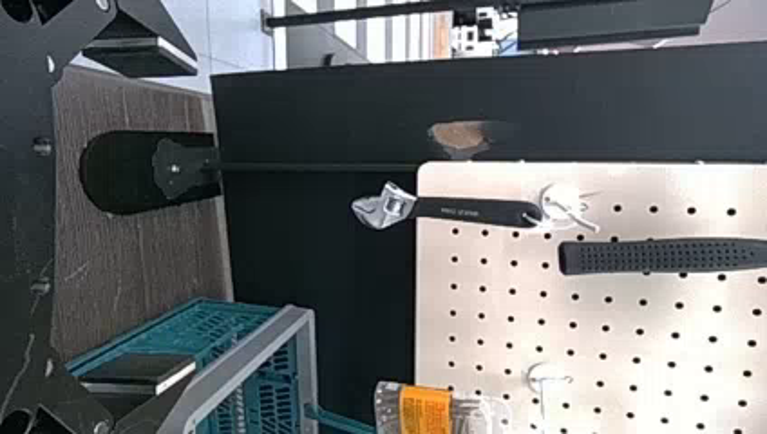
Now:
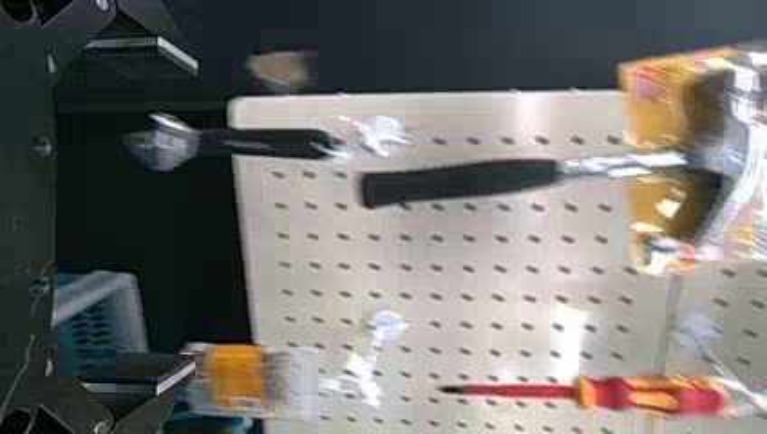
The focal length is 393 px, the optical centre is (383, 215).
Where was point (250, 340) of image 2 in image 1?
[412, 380]
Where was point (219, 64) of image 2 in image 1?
[403, 129]
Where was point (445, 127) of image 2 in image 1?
[627, 195]
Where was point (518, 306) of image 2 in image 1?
[693, 375]
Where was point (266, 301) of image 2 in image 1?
[430, 345]
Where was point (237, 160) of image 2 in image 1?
[422, 218]
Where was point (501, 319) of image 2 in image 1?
[674, 386]
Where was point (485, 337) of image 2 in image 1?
[654, 402]
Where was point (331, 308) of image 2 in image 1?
[494, 357]
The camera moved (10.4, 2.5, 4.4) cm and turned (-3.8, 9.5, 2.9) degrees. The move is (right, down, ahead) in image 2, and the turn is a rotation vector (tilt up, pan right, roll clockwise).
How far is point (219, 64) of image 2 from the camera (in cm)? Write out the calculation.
Match in image 1: (403, 129)
Lens distortion: small
Without the rotation = (403, 129) rotated by (3.8, -9.5, -2.9) degrees = (332, 101)
Disparity in x = 332 − 219 = 113 px
Pixels from centre = 332 − 383 = -51 px
Depth = (focal length × move right − pixels from centre × move ahead) / disparity = (393 × 10.4 − (-51) × 4.4) / 113 = (4087.2 − (-224.4)) / 113 = 4311.6 / 113 = 38.2 cm
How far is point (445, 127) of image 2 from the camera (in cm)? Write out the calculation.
Match in image 1: (627, 195)
Lens distortion: small
Without the rotation = (627, 195) rotated by (3.8, -9.5, -2.9) degrees = (544, 162)
Disparity in x = 544 − 445 = 99 px
Pixels from centre = 544 − 383 = 161 px
Depth = (focal length × move right − pixels from centre × move ahead) / disparity = (393 × 10.4 − 161 × 4.4) / 99 = (4087.2 − 708.4) / 99 = 3378.8 / 99 = 34.1 cm
